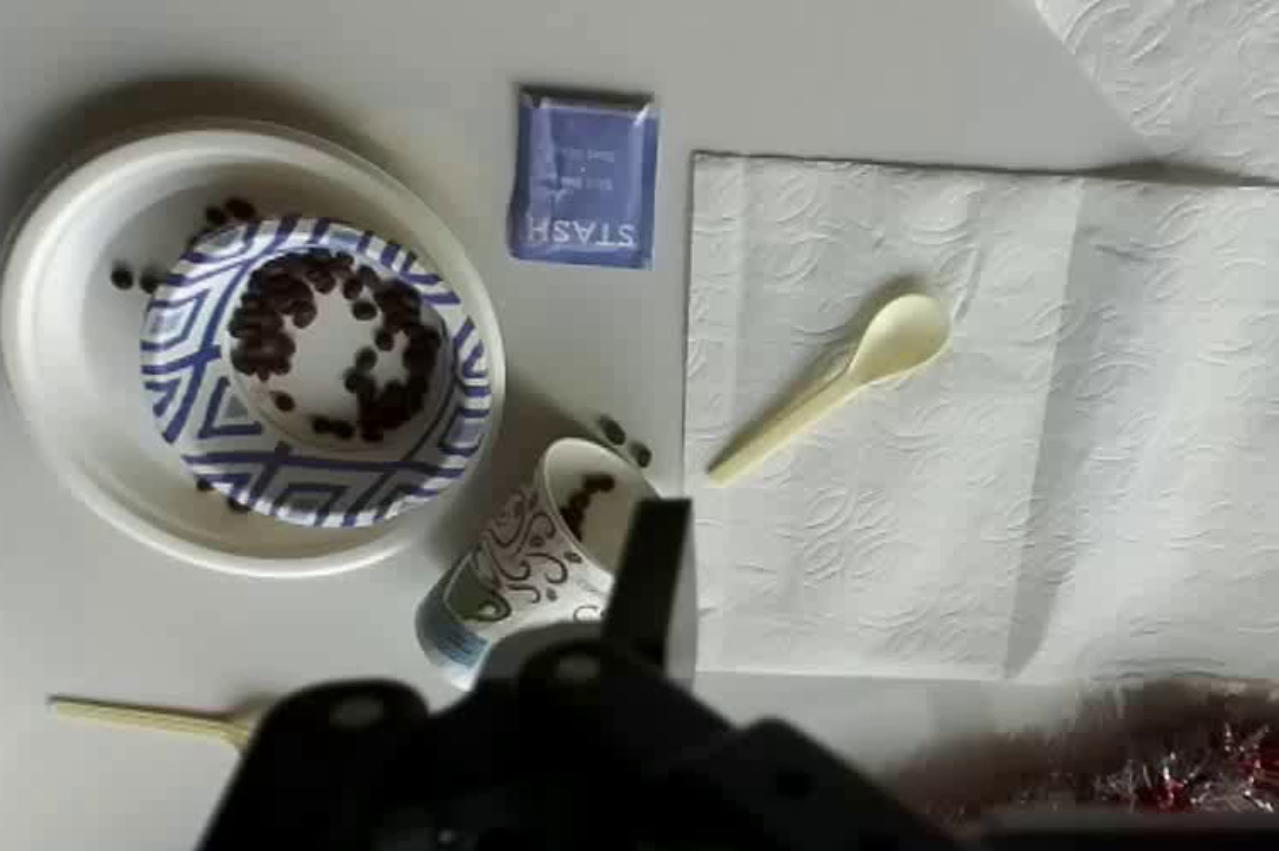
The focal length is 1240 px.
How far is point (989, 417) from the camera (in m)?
0.62
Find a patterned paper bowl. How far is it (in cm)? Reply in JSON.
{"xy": [311, 480], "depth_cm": 59.4}
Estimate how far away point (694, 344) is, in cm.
59.9
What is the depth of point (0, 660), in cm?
64.9
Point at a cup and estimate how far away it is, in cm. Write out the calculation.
Location: (530, 577)
Endpoints: (452, 680), (630, 464)
Size in pixels = sqrt((630 - 452)^2 + (680 - 464)^2) = 280 px
Physical size ≈ 13.3 cm
Distance = focal length * physical size / size in pixels = 1240 * 13.3 / 280 = 58.9 cm
